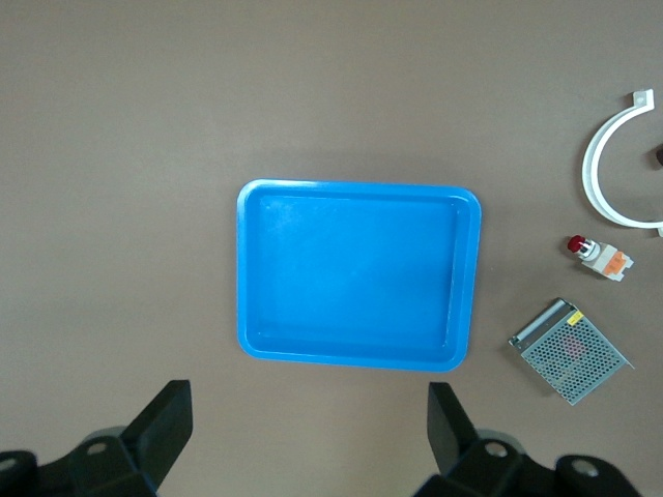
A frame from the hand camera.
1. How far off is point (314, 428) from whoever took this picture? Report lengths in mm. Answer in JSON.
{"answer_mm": 644}
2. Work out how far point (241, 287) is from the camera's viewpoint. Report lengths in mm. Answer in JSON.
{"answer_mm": 581}
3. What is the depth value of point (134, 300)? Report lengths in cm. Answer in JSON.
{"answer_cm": 62.7}
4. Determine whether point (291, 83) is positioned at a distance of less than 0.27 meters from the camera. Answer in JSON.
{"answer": false}
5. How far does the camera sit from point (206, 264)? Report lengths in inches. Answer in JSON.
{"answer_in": 24.0}
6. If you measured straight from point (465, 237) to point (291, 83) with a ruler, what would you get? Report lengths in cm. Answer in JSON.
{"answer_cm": 32.2}
